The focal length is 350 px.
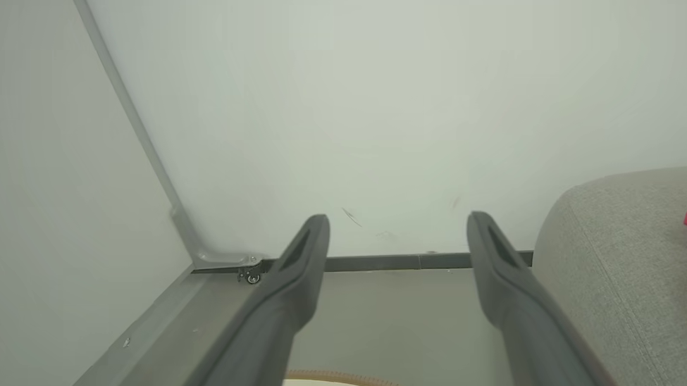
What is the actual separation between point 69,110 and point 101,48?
18.3 centimetres

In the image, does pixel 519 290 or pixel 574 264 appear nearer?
pixel 519 290

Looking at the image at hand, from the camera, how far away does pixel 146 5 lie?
806 millimetres

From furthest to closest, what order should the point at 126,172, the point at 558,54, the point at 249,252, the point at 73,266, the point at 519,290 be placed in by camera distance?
the point at 249,252 → the point at 126,172 → the point at 73,266 → the point at 558,54 → the point at 519,290

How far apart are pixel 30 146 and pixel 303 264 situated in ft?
2.86

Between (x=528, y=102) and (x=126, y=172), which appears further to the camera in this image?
(x=126, y=172)

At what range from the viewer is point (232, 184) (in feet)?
3.16

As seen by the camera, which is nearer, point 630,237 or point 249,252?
point 630,237

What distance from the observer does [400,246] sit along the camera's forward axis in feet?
2.96

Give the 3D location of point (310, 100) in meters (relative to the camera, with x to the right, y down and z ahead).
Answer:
(-0.072, -0.204, 0.792)

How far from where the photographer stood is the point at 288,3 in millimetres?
713

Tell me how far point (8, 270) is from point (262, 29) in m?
0.66

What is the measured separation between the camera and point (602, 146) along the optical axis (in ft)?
2.14

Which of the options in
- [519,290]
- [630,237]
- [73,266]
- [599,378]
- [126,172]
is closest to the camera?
[599,378]

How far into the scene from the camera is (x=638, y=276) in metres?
0.29

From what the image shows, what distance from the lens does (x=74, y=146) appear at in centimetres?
79.6

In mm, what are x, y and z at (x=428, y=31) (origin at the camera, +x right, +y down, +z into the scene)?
(159, -304, 657)

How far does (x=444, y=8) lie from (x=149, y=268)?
91.4 cm

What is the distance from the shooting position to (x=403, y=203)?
2.764 ft

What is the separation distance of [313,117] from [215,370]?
0.77 meters

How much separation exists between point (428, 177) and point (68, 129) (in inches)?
30.91

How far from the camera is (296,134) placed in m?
0.84

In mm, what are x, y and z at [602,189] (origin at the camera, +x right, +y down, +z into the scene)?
(337, -5, 423)
